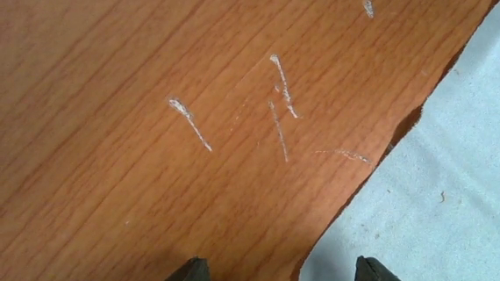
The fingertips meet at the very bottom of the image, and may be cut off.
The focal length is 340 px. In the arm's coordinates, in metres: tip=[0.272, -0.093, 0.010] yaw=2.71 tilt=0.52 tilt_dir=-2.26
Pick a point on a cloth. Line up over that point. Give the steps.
Cloth: at (457, 212)
Spot straight below the gripper: (279, 273)
Error right in the image ≈ 0.057 m
Error up in the image ≈ 0.017 m
Image right, in the arm's axes = (cos(yaw), sin(yaw)) = (cos(2.71), sin(2.71)) = (-0.908, 0.418)
Image up, in the arm's axes = (-sin(yaw), cos(yaw)) = (-0.418, -0.908)
Move = error right · image right + error up · image up = 0.057 · (-0.908, 0.418) + 0.017 · (-0.418, -0.908) = (-0.059, 0.008) m
New position = tip + move = (0.272, -0.093) + (-0.059, 0.008) = (0.213, -0.085) m
Distance to move = √((-0.059)² + 0.008²) = 0.060 m
Already lined up (within 0.02 m)? 0.060 ≥ 0.02, so no
